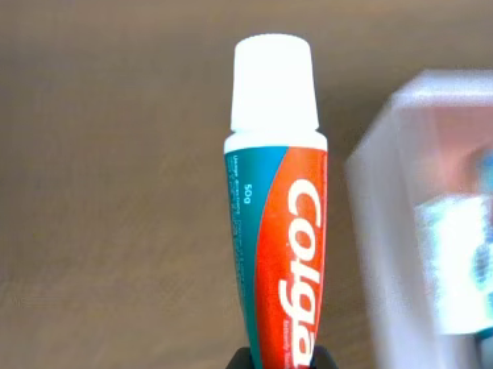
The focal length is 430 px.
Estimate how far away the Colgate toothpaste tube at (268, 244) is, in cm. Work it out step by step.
Actual size ≈ 1.7 cm
Edges: (233, 244), (323, 244)
Apparent size = 323 - 233 = 90 px
Distance from the camera = focal length × actual size / apparent size = 430 × 1.7 / 90 = 8.1 cm
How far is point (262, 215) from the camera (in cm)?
7.6
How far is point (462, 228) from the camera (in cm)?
26.4
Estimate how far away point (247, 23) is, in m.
0.323
